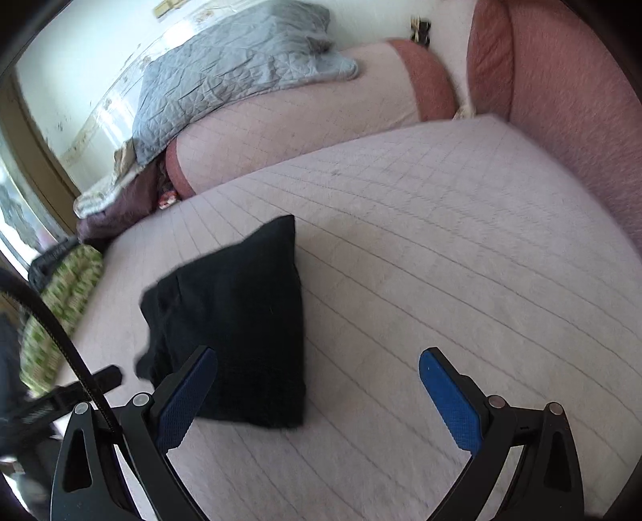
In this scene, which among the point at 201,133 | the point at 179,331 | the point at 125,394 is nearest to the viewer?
the point at 179,331

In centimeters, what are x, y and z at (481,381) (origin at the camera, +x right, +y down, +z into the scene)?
(11.3, 7.3, 13.0)

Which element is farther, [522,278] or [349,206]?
[349,206]

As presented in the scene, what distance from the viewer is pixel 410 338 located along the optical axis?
174 mm

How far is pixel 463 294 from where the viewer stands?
6.99 inches

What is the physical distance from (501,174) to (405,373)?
293 mm

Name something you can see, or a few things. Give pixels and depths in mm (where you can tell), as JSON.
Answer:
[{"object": "green patterned cloth", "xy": [60, 313]}, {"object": "sofa cover", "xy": [441, 249], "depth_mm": 214}, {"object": "grey blanket", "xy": [225, 76], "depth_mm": 391}, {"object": "pants", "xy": [237, 316], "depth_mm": 173}]

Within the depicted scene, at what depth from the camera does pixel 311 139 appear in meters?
0.498

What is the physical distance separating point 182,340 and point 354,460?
0.527ft

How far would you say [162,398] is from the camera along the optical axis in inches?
2.59

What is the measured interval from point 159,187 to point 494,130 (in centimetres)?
90.5

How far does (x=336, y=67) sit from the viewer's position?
1.214 feet

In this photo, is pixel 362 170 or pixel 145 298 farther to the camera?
pixel 362 170

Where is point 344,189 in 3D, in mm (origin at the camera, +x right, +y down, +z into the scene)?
(38, -120, 330)

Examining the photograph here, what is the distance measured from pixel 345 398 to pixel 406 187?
10.09 inches

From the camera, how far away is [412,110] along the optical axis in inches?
16.35

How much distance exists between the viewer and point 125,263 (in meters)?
0.504

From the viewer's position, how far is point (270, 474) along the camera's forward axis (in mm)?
138
